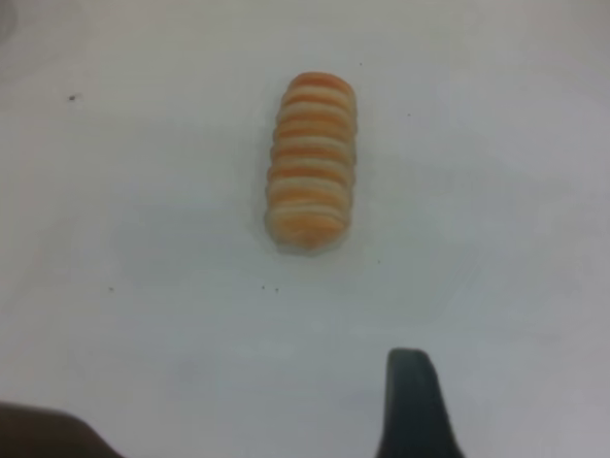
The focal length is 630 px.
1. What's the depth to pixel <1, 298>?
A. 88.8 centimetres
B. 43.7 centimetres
B. 43.7 centimetres
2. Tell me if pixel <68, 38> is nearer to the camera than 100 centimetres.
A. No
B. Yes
B. Yes
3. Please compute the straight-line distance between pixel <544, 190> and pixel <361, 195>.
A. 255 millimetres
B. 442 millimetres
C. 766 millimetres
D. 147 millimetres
D. 147 millimetres
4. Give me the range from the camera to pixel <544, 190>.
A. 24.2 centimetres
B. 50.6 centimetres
B. 50.6 centimetres
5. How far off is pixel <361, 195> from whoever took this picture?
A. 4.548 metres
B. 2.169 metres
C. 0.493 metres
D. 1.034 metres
C. 0.493 metres
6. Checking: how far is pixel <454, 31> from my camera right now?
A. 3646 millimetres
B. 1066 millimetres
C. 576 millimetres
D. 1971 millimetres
C. 576 millimetres
